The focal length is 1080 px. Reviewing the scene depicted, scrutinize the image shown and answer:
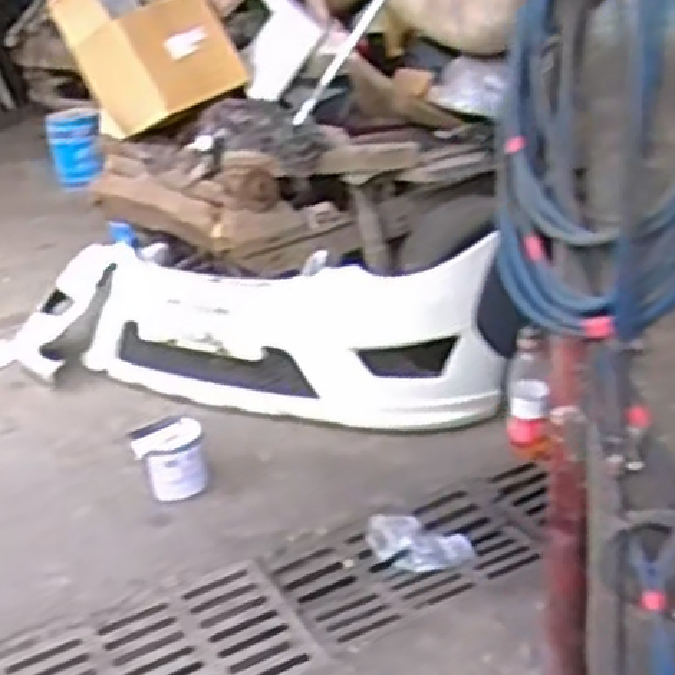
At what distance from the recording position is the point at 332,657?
2.164 metres

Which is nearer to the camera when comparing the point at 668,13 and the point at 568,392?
the point at 668,13

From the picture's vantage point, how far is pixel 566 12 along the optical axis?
4.211 feet

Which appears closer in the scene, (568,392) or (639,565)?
(639,565)

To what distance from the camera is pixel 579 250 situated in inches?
51.92

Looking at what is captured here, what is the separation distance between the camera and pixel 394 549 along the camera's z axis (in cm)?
252.2

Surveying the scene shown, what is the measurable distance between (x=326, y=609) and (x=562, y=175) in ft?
4.337

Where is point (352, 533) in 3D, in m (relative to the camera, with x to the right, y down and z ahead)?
(0.036, 0.470, 2.574)

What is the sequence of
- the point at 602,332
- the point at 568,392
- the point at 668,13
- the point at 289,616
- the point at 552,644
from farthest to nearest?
1. the point at 289,616
2. the point at 552,644
3. the point at 568,392
4. the point at 602,332
5. the point at 668,13

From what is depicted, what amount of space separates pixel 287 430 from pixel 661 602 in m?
1.753

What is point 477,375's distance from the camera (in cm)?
294.0

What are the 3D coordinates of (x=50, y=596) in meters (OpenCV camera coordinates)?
(-0.633, 0.577, 2.438)

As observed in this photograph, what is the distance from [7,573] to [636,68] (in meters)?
1.881

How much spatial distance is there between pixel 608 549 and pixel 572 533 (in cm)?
33.7

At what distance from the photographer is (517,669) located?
1.933m

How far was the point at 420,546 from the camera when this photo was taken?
99.51 inches

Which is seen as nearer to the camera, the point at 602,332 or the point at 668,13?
the point at 668,13

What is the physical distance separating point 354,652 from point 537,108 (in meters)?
1.248

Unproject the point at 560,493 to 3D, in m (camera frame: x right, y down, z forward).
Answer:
(0.348, 0.243, 1.649)

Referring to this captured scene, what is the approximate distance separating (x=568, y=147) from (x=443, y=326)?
1.608 metres

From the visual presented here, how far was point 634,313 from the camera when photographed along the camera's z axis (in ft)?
4.148

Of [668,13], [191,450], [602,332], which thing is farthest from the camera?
[191,450]

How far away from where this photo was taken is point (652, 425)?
1302 millimetres
